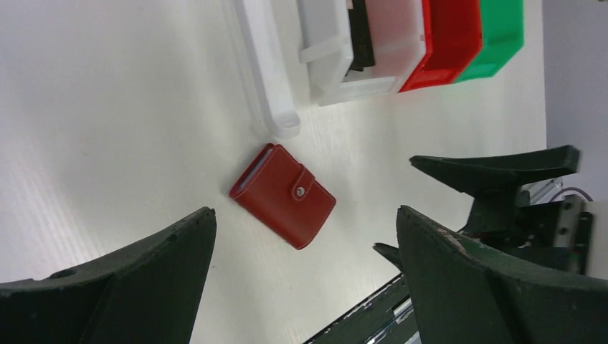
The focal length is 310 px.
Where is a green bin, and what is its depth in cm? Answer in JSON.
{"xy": [501, 44], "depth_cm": 48.8}
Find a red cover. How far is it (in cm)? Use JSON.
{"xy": [277, 190], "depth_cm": 31.8}
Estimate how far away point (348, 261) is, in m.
0.418
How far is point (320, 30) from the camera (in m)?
0.316
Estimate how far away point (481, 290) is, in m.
0.073
